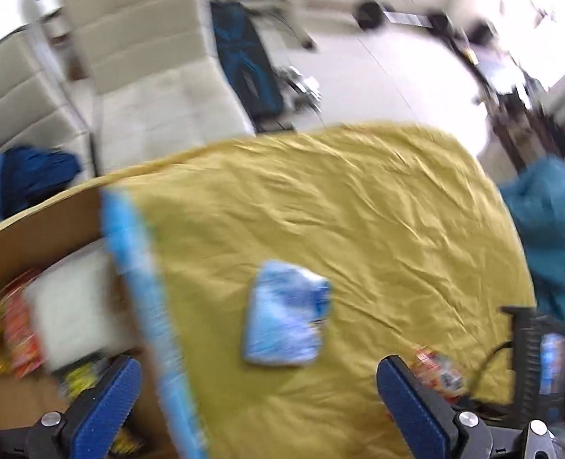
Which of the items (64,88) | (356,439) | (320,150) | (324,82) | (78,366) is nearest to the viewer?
(78,366)

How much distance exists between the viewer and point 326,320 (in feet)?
1.015

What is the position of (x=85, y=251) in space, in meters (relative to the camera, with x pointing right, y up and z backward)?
(-0.197, -0.015, -0.244)

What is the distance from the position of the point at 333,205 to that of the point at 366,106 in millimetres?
1374

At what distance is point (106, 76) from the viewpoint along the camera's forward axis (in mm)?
687

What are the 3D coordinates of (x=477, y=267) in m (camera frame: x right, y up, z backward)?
(0.291, -0.044, -0.360)

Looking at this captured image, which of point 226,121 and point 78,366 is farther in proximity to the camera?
point 226,121

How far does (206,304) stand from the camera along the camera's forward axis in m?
0.293

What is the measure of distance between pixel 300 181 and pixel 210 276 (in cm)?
16.0

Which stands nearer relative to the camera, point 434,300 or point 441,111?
point 434,300

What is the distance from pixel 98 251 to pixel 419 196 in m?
0.408

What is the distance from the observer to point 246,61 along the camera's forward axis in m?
1.257

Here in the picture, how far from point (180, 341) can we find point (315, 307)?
145 mm

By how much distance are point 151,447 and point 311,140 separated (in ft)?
1.425

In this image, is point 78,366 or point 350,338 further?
point 350,338

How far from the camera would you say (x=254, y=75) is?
124.2cm

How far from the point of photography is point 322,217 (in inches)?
13.81

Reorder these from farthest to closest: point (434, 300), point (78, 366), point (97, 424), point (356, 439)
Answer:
1. point (434, 300)
2. point (356, 439)
3. point (78, 366)
4. point (97, 424)

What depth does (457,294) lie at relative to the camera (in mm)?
342

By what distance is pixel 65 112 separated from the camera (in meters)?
0.593

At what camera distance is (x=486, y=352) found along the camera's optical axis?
0.317m

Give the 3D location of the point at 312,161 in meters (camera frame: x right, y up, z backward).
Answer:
(0.041, 0.091, -0.380)

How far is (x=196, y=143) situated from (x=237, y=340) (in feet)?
1.939
